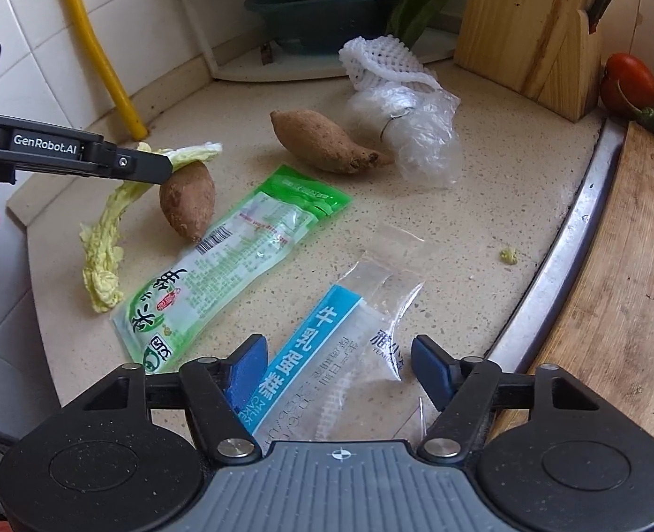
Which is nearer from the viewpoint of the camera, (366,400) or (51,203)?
(366,400)

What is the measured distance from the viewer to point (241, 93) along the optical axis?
0.365 meters

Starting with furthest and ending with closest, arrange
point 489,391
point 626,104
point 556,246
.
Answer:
point 626,104
point 556,246
point 489,391

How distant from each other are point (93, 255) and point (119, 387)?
162 millimetres

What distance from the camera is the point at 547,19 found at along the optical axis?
205mm

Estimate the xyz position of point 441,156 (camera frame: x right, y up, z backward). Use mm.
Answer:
(71, 68, -206)

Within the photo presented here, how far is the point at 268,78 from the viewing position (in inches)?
14.01

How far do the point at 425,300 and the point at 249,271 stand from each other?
102mm

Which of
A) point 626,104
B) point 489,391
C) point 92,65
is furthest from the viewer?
point 92,65

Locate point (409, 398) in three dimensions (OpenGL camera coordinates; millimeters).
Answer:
(37, -61, -153)

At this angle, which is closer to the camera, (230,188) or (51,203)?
(230,188)

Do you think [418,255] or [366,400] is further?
[418,255]

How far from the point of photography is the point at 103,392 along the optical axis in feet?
0.234

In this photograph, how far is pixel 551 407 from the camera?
0.204 ft

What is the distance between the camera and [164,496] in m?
0.043

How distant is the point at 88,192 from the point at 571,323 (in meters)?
0.425

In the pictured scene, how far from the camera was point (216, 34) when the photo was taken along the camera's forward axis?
37.1 cm

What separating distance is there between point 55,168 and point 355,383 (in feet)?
0.560

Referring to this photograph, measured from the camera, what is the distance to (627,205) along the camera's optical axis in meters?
0.164

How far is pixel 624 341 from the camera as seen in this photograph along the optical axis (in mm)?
122

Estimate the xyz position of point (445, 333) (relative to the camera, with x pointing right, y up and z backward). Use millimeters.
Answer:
(59, -34, -169)

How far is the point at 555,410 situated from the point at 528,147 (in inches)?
9.60

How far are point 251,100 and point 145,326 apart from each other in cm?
26.5
